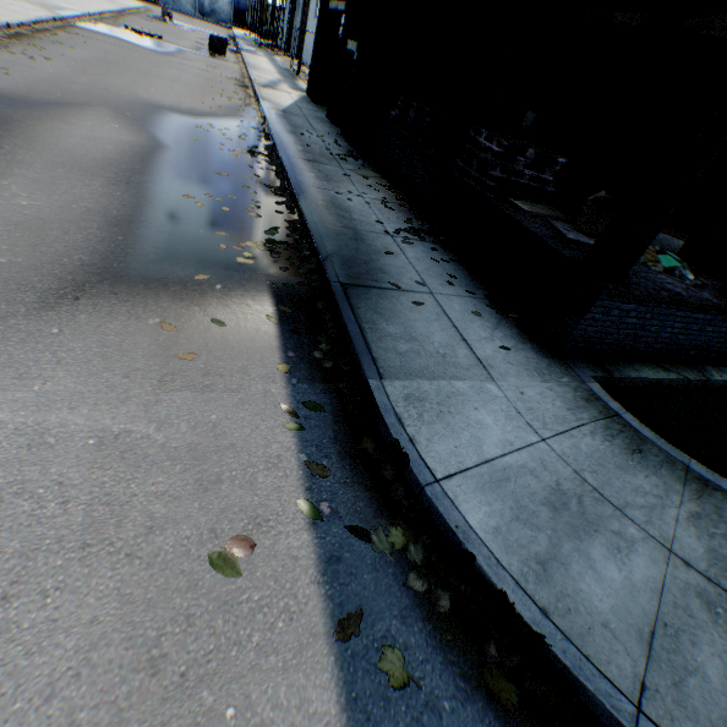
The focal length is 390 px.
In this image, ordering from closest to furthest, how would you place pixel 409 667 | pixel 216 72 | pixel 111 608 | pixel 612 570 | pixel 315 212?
pixel 111 608
pixel 409 667
pixel 612 570
pixel 315 212
pixel 216 72

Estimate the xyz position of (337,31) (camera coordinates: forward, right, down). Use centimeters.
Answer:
(1502, -104, -1284)

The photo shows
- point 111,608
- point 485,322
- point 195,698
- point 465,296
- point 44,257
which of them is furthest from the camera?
point 465,296

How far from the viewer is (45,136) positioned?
6502 mm

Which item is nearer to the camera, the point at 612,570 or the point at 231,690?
the point at 231,690

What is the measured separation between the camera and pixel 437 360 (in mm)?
4238

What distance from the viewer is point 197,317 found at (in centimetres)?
399

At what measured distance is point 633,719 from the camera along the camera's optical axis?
2.14 m

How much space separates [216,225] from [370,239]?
7.81 ft

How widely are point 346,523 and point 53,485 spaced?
1873 millimetres

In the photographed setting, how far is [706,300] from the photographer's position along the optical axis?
5293 millimetres

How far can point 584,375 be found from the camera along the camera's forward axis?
4.88 metres

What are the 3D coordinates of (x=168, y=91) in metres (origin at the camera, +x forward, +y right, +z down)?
(11.70, -5.94, -8.27)

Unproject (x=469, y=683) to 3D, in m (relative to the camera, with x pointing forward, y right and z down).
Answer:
(2.22, 0.59, 1.79)

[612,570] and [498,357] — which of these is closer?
[612,570]

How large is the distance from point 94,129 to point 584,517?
9.98 meters

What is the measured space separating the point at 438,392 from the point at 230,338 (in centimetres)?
213

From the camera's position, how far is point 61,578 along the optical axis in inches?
80.7

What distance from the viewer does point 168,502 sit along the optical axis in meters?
2.50

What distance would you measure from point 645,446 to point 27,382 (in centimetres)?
558

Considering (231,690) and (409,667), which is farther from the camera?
(409,667)

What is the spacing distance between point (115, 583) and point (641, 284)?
609cm

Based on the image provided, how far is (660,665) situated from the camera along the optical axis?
7.90 feet
